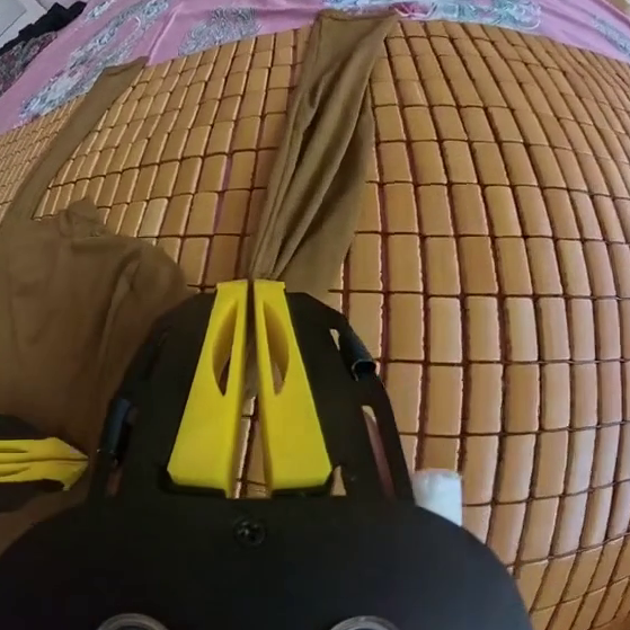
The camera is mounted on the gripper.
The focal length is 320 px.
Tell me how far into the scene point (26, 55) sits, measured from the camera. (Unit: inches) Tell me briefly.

The range from the camera to point (26, 55) is 18.6 inches.

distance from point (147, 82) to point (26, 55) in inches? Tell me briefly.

The actual distance between point (147, 82) and point (26, 55) is close to 32.9 inches.

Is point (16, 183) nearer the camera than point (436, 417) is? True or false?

False

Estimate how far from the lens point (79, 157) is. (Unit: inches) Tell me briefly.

Point (79, 157) appears at a camera distance of 10.7 inches.

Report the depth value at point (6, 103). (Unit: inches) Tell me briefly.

Point (6, 103) is at a depth of 16.4 inches.

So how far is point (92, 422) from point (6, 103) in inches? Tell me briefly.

Measured point to point, point (92, 422) and point (6, 103) are 35.0 inches apart.

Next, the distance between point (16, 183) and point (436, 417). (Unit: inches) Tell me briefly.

distance from point (16, 183) to point (436, 417) is roughly 22.0 inches

